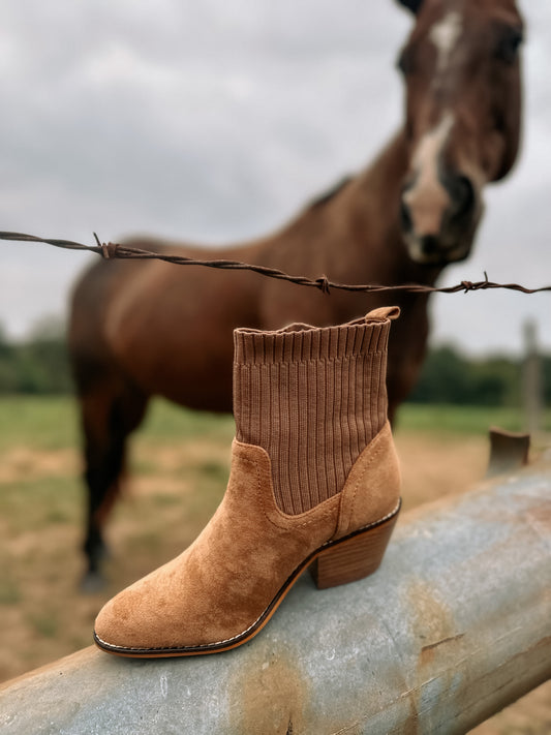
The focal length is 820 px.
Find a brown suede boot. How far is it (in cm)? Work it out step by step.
Position in the image: (277, 494)
Opposite edges: (169, 655), (395, 308)
Size in the image = √((395 - 169)² + (655 - 308)²) = 414 px
Real size ≈ 30.2 cm
Depth = focal length · real size / size in the image = 820 · 30.2 / 414 = 59.8 cm
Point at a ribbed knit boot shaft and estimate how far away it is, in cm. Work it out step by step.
Position in the image: (312, 402)
Opposite edges: (281, 508), (333, 328)
Size in the image = √((333 - 281)² + (508 - 328)²) = 187 px
Real size ≈ 13.8 cm
Depth = focal length · real size / size in the image = 820 · 13.8 / 187 = 60.5 cm
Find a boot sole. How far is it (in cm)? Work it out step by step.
Position in the image: (324, 575)
Opposite edges: (106, 651), (400, 507)
Size in the image = √((400 - 106)² + (651 - 507)²) = 327 px
Real size ≈ 25.0 cm
Depth = focal length · real size / size in the image = 820 · 25.0 / 327 = 62.7 cm
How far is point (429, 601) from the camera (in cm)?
61.8
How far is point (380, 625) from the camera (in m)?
0.59
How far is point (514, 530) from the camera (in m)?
0.71
